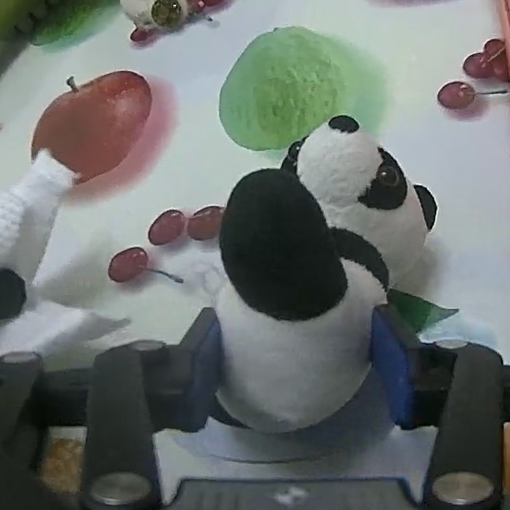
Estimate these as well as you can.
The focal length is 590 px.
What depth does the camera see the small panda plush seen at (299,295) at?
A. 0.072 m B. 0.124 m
B.

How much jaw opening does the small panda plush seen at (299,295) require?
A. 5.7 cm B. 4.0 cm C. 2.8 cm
B.

